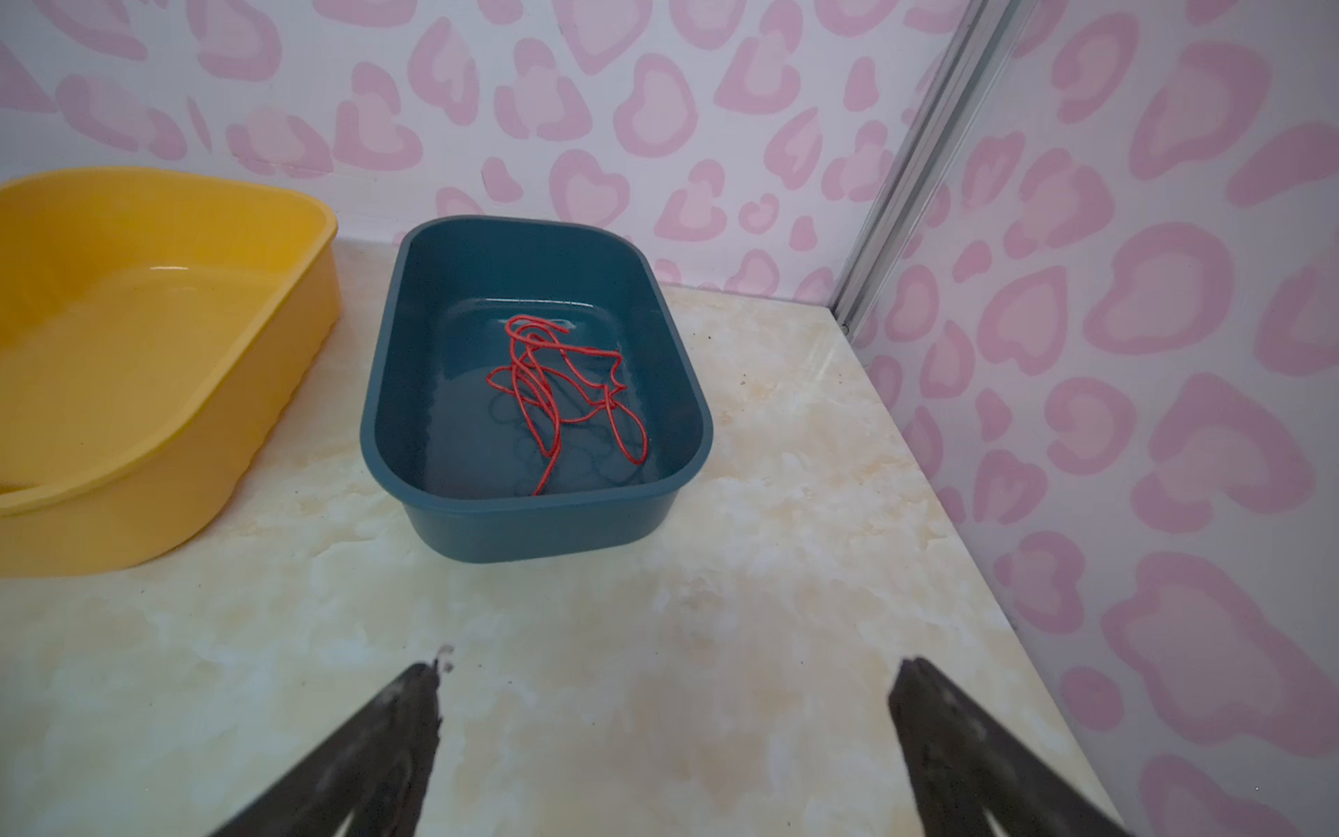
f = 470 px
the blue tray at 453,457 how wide ~164 mm.
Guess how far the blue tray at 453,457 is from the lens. ~273 mm.
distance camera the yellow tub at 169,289 ~316 mm.
